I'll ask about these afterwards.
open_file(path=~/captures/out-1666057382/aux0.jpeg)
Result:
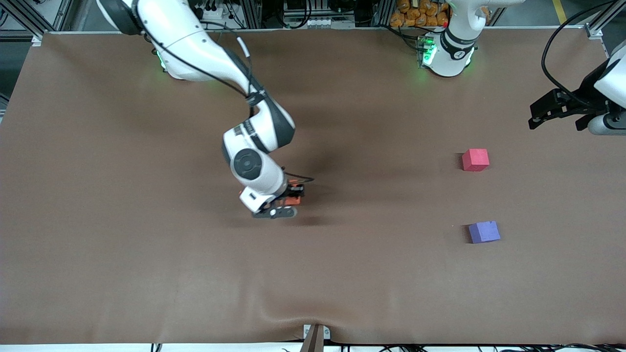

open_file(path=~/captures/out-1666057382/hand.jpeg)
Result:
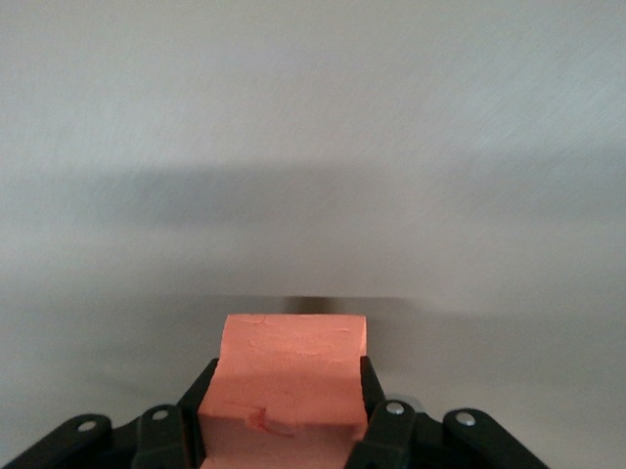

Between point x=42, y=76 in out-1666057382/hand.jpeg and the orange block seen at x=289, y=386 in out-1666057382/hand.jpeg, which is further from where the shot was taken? Between the orange block seen at x=289, y=386 in out-1666057382/hand.jpeg and point x=42, y=76 in out-1666057382/hand.jpeg, the object deeper in the scene is point x=42, y=76 in out-1666057382/hand.jpeg.
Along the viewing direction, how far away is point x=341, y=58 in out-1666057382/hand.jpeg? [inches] Point x=341, y=58 in out-1666057382/hand.jpeg has a depth from the camera of 7 inches.
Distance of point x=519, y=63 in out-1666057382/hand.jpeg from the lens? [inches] The camera sees point x=519, y=63 in out-1666057382/hand.jpeg at a depth of 6 inches.
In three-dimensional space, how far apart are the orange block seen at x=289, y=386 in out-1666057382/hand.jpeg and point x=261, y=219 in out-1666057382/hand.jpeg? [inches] Taking depth into account, the orange block seen at x=289, y=386 in out-1666057382/hand.jpeg and point x=261, y=219 in out-1666057382/hand.jpeg are 4 inches apart.
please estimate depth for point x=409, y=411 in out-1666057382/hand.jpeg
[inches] Along the camera's viewing axis, point x=409, y=411 in out-1666057382/hand.jpeg is 4 inches out.
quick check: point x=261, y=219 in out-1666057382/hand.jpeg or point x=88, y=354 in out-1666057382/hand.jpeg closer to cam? Of the two, point x=261, y=219 in out-1666057382/hand.jpeg and point x=88, y=354 in out-1666057382/hand.jpeg, the one nearest the camera is point x=261, y=219 in out-1666057382/hand.jpeg.
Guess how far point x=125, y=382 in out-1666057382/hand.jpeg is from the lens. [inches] The distance from the camera to point x=125, y=382 in out-1666057382/hand.jpeg is 9 inches.
